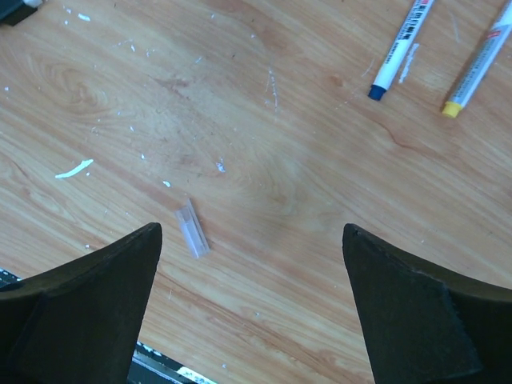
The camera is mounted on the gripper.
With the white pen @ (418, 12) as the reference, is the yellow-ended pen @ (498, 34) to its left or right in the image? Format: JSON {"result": "right"}
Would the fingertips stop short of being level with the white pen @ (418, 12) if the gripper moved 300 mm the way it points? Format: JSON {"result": false}
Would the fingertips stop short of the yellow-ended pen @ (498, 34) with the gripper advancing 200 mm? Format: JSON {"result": false}
